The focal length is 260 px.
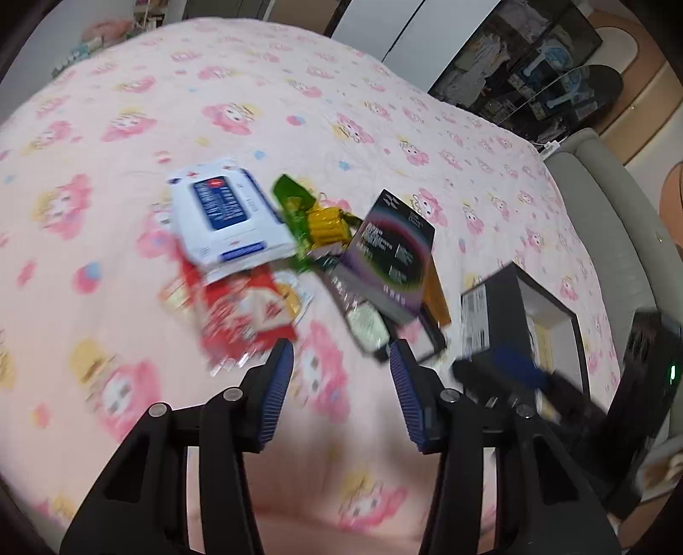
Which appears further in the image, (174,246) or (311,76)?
(311,76)

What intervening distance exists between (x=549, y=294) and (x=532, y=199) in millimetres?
560

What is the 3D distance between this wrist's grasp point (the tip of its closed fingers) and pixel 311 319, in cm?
13.6

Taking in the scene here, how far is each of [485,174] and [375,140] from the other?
45.7 cm

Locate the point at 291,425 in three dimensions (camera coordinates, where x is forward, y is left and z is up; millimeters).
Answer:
(207, 44, -132)

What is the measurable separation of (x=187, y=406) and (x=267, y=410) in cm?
15.5

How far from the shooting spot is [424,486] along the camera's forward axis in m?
0.229

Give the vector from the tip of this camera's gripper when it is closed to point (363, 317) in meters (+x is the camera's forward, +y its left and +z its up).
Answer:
(0.146, -0.026, -0.006)

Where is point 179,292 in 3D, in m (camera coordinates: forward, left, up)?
(0.206, 0.145, -0.013)

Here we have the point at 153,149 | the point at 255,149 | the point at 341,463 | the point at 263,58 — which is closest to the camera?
the point at 341,463

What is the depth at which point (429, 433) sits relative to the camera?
0.065 m

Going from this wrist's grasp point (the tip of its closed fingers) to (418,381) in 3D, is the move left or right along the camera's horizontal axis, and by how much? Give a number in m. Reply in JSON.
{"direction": "right", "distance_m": 0.029}

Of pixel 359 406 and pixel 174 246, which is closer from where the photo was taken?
pixel 174 246

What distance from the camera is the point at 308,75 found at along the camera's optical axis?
506 mm

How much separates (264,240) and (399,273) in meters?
0.152

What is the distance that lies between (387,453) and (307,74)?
76.3cm

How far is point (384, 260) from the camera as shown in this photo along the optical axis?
0.293 m

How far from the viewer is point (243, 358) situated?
0.211 meters

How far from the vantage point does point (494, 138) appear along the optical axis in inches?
34.85

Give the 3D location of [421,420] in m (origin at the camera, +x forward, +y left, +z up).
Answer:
(0.071, -0.026, -0.044)

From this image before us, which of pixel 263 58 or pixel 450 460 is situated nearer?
pixel 450 460

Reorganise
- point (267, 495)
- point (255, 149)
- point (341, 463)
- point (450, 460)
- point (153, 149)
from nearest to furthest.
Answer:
point (450, 460), point (267, 495), point (341, 463), point (153, 149), point (255, 149)

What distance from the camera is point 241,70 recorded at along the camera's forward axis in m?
0.404

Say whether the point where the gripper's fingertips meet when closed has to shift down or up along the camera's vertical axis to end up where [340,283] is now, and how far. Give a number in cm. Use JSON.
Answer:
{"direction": "up", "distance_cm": 2.9}

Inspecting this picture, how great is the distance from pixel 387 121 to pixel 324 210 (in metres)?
0.406

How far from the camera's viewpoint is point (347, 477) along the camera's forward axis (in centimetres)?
20.8

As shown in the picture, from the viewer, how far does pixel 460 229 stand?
46.1 centimetres
